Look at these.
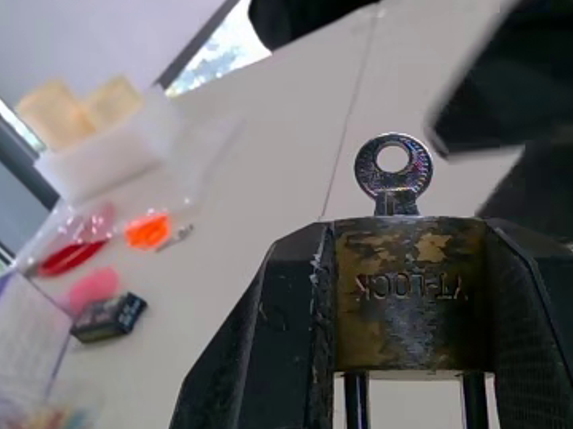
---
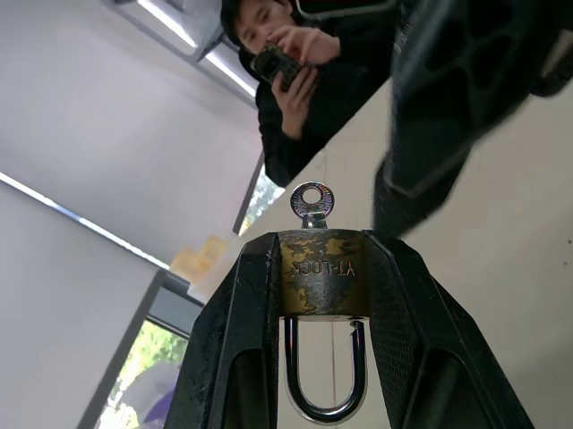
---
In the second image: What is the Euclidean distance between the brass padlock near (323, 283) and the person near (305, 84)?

distance from the brass padlock near (323, 283) to the person near (305, 84) is roughly 785 mm

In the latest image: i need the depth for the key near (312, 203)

The range from the camera to the key near (312, 203) is 115 mm.

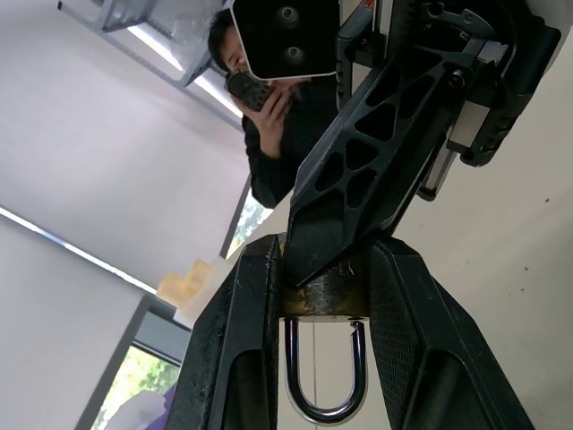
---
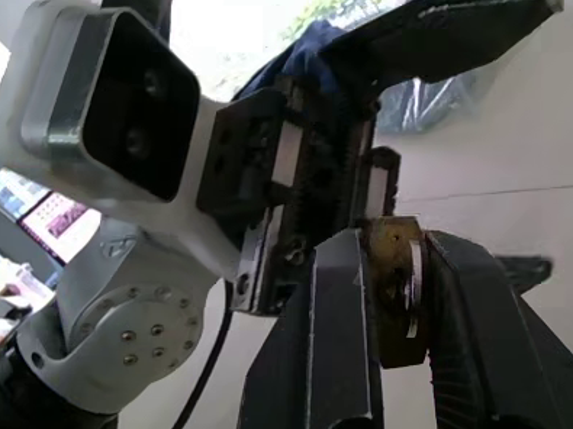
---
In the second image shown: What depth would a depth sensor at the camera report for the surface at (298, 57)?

The surface at (298, 57) has a depth from the camera of 784 mm.

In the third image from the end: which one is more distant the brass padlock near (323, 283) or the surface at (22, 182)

Checking the brass padlock near (323, 283) against the surface at (22, 182), the farther from the camera turns out to be the surface at (22, 182).

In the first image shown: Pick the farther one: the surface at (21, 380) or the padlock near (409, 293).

Between the surface at (21, 380) and the padlock near (409, 293), the greater distance from the camera belongs to the surface at (21, 380).

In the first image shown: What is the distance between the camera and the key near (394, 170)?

The estimated depth of the key near (394, 170) from the camera is 108 mm.

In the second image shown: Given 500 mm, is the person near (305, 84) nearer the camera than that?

no

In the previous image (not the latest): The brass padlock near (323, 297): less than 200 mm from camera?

yes

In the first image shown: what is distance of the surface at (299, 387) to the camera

The photo places the surface at (299, 387) at a depth of 63 mm.

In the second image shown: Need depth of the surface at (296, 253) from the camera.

The range from the camera to the surface at (296, 253) is 97 mm.

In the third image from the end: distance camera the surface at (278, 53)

As far as I can tell, the surface at (278, 53) is 776 mm from the camera.

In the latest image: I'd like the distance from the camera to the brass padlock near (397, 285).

The z-distance from the camera to the brass padlock near (397, 285) is 91 mm.

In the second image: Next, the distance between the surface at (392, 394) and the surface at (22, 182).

As the crow flies, the surface at (392, 394) to the surface at (22, 182) is 1061 mm.

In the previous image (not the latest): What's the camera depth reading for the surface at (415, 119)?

The camera sees the surface at (415, 119) at a depth of 93 mm.

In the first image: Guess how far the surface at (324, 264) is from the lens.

Relative to the camera, the surface at (324, 264) sits at a depth of 84 mm.

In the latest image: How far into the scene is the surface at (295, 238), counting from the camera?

In camera coordinates, the surface at (295, 238) has a depth of 166 mm.

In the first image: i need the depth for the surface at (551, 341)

The photo places the surface at (551, 341) at a depth of 63 mm.

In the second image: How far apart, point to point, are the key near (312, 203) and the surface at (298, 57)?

The actual distance between the key near (312, 203) and the surface at (298, 57) is close to 756 mm.

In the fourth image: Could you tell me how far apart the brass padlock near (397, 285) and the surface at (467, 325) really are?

The distance of the brass padlock near (397, 285) from the surface at (467, 325) is about 23 mm.

